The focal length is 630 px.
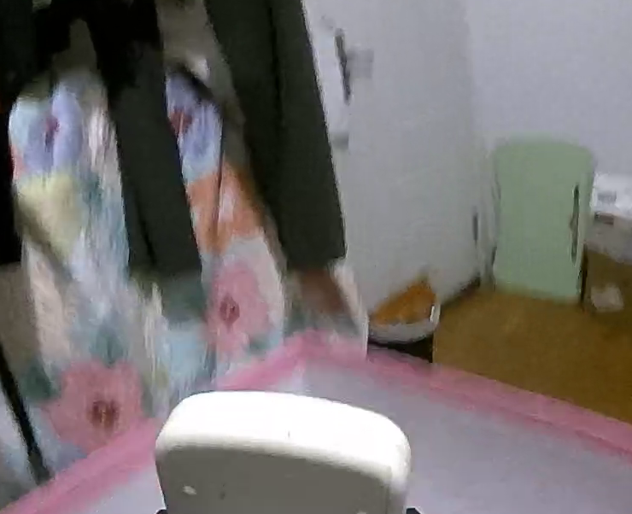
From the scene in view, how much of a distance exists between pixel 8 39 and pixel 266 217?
0.534 m

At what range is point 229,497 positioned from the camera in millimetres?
104

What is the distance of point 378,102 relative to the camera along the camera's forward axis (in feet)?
6.069

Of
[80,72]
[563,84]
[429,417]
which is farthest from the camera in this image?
[563,84]

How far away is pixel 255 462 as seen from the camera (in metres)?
0.099

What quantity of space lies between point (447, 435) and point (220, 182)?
0.851 metres

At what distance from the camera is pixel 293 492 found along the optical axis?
101mm

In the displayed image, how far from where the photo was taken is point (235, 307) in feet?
3.576

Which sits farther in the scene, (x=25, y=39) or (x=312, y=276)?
(x=312, y=276)

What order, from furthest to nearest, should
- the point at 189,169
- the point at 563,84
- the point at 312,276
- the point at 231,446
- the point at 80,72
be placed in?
the point at 563,84
the point at 312,276
the point at 189,169
the point at 80,72
the point at 231,446

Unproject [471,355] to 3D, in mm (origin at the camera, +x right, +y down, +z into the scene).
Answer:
(481, 294, 1918)

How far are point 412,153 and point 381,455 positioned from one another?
6.451ft

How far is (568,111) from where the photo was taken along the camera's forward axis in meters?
2.071

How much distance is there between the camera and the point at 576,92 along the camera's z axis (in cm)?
203.3

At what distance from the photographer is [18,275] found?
0.755 m

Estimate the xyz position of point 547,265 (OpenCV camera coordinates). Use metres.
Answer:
(0.856, 0.006, 2.267)

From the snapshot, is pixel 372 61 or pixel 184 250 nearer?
pixel 184 250

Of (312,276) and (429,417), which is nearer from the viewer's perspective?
(429,417)

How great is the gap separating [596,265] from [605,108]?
1.778ft

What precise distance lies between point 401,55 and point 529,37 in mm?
525

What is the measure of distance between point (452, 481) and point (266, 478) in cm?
19.7

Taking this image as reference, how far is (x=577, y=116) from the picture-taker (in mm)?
2056

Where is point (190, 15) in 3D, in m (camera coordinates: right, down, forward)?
(-0.192, -0.394, 0.959)
